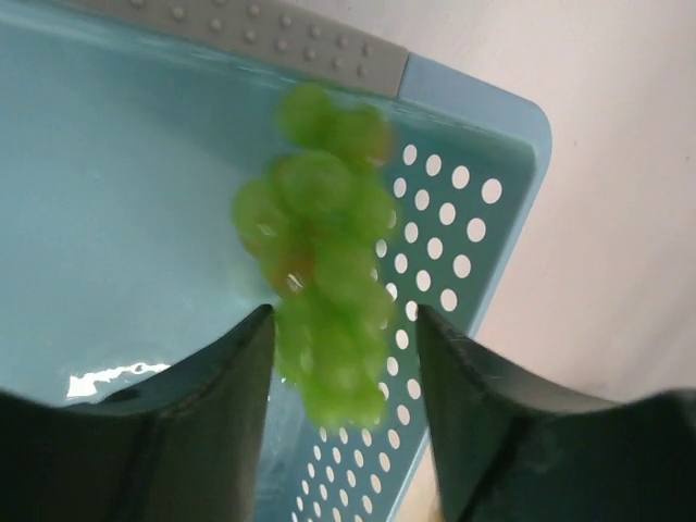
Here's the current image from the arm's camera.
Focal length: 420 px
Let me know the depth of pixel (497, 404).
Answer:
6.8 centimeters
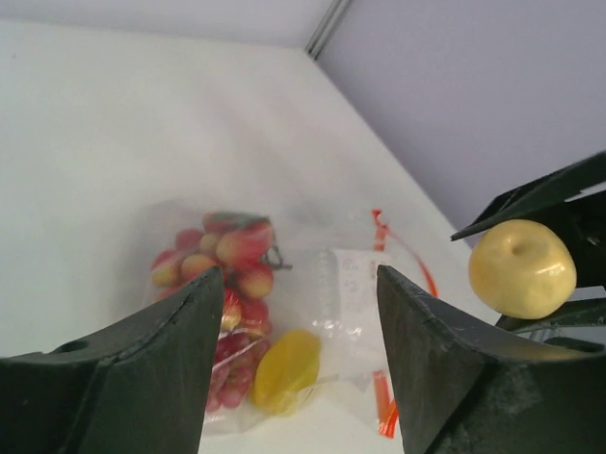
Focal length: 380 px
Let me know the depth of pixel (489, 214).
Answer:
33.2 centimeters
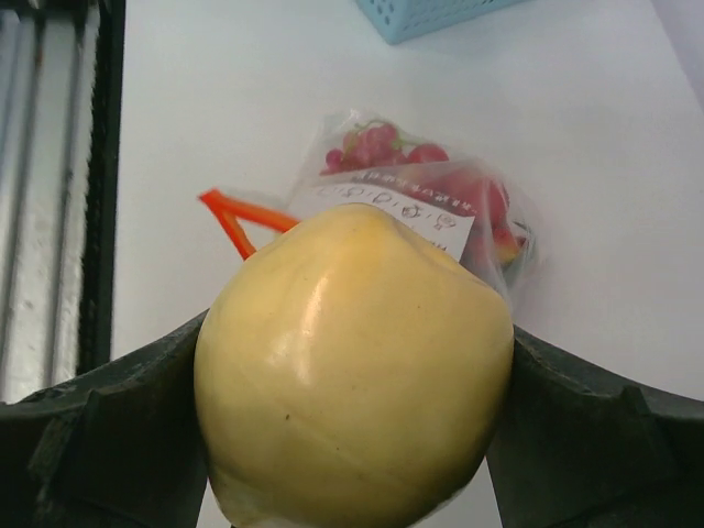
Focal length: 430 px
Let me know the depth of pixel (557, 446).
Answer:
8.3 centimeters
